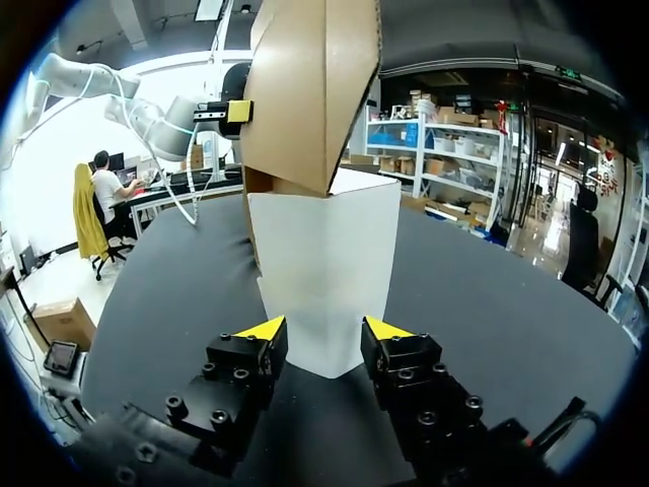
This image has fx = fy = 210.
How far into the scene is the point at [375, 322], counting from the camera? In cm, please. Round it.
The depth is 11 cm.
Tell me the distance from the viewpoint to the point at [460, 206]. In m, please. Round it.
Approximately 2.35 m.
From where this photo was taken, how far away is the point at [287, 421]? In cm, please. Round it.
The depth is 10 cm.
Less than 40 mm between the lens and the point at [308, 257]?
No.
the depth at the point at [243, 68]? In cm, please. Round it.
Around 20 cm.
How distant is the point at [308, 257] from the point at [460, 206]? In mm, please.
About 2890 mm.
